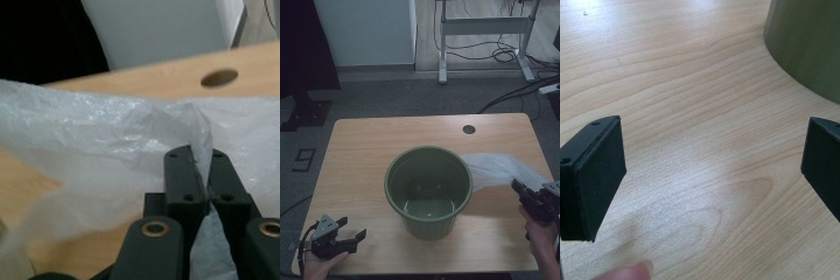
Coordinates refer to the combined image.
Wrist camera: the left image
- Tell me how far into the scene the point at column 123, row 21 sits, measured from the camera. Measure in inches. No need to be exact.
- Roughly 76 in
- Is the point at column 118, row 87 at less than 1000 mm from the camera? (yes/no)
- Yes
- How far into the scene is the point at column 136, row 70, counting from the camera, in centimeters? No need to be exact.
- Roughly 56 cm
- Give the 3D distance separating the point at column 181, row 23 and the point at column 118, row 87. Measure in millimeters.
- Roughly 1437 mm
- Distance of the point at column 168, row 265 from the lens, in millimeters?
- Roughly 60 mm
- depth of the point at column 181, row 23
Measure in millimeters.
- Roughly 1828 mm
